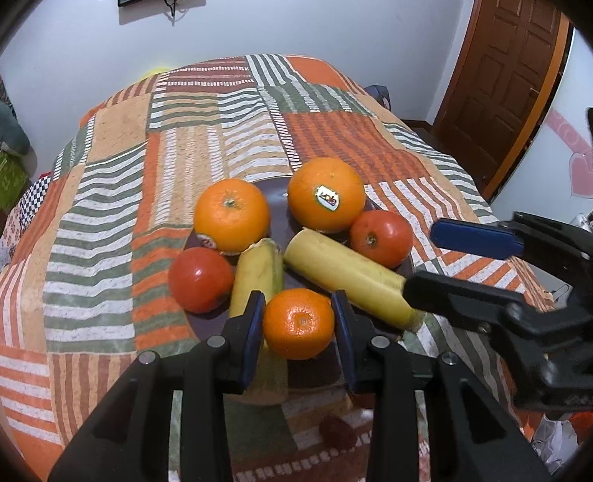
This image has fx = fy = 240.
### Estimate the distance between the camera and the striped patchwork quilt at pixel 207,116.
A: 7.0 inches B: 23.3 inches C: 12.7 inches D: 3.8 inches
C

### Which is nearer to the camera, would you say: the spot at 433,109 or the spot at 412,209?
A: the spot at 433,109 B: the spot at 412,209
B

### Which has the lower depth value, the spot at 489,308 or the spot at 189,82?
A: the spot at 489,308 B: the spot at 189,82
A

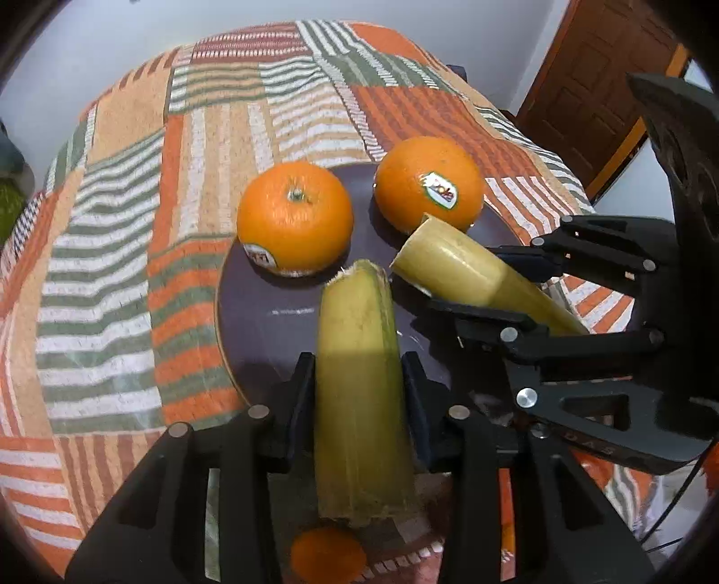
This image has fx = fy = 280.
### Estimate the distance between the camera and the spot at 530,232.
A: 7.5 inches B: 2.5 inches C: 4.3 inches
A

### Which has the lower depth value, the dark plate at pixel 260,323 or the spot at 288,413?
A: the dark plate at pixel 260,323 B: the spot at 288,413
B

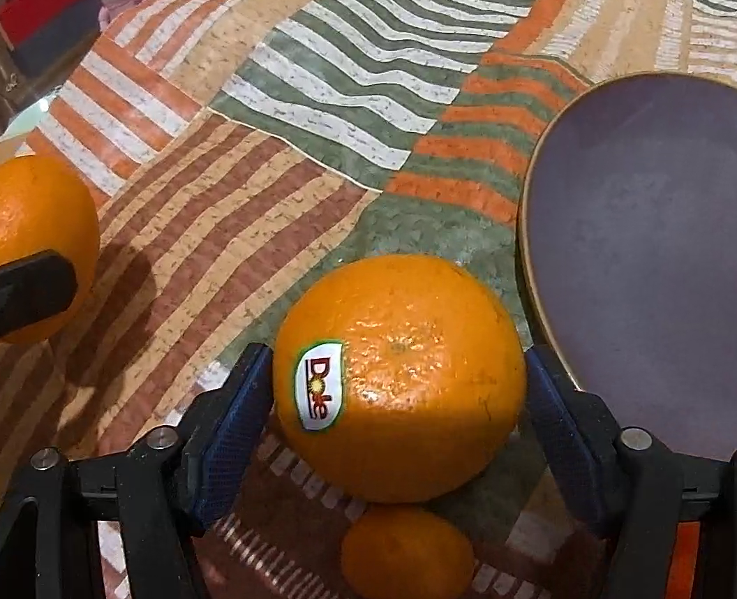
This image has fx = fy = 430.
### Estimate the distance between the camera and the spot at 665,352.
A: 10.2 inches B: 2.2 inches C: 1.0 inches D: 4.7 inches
D

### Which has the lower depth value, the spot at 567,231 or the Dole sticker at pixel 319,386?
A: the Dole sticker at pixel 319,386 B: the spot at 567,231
A

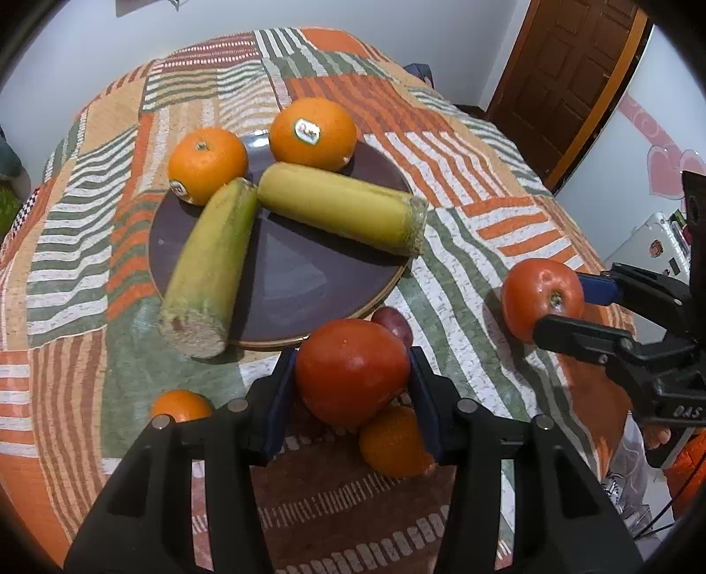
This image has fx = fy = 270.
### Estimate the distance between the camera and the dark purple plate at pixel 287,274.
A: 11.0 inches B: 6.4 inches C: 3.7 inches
B

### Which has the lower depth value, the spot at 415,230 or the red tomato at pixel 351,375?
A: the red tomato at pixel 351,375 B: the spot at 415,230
A

